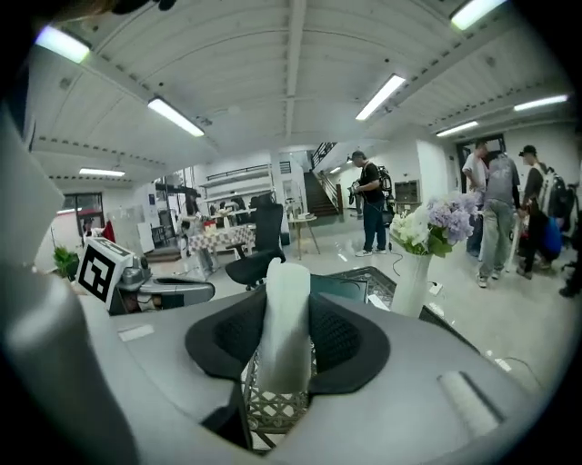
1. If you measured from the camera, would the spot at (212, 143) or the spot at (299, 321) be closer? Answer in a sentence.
It's the spot at (299, 321).
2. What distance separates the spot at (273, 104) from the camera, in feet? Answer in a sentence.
I'd say 6.6 ft.
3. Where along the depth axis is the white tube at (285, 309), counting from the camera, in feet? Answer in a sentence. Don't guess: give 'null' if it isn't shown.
I'd say 0.3 ft.
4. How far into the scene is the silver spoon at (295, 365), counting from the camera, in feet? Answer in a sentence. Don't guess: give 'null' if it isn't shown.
null
